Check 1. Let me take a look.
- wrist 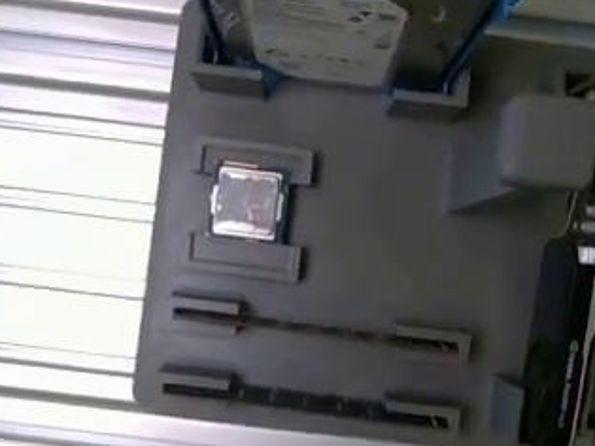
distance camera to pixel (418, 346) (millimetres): 350
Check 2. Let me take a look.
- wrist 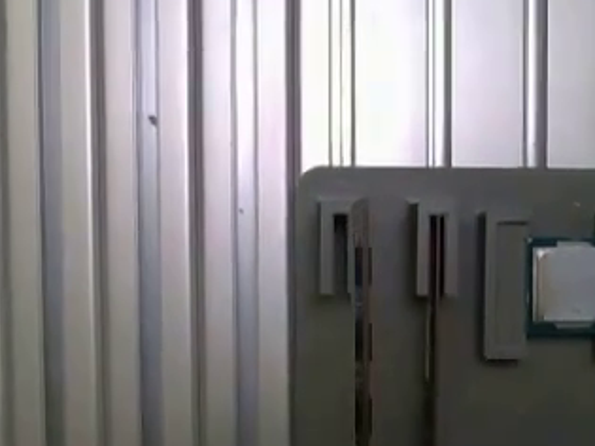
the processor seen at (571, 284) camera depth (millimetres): 283
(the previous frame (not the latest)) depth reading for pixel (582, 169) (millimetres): 233
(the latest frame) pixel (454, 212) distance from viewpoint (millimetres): 274
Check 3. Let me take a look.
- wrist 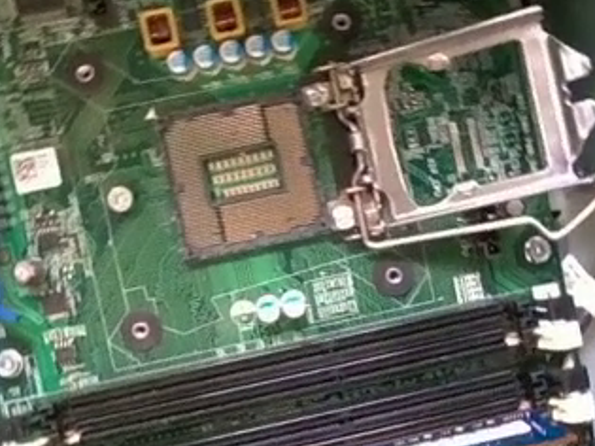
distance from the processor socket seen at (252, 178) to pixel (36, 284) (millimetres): 68
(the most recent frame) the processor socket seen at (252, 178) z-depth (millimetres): 215
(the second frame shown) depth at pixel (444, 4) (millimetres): 305
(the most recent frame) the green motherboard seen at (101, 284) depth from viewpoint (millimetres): 214
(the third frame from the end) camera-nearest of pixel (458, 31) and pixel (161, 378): pixel (458, 31)
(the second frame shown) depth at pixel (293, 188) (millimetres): 304
